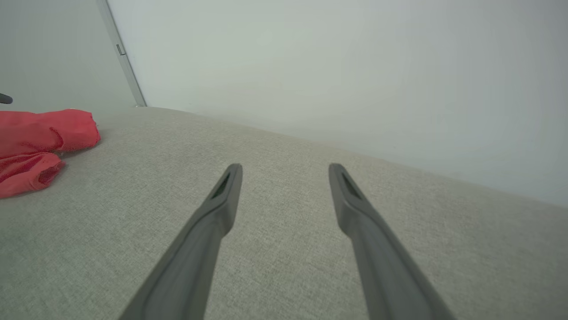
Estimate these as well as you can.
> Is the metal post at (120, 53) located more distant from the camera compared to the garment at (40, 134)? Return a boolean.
true
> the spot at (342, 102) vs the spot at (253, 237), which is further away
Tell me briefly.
The spot at (342, 102) sits farther back.
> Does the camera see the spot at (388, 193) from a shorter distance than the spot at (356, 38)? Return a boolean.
true
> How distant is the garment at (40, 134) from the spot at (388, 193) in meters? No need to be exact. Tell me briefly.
I'd say 0.49 m.
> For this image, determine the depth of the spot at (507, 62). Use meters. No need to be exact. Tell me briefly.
Maybe 0.32 m.
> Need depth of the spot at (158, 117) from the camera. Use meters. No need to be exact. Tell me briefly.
0.48 m, roughly.
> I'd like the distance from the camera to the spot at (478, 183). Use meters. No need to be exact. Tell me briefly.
0.42 m, roughly.
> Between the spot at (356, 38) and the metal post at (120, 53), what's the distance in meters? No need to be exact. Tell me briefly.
approx 0.82 m
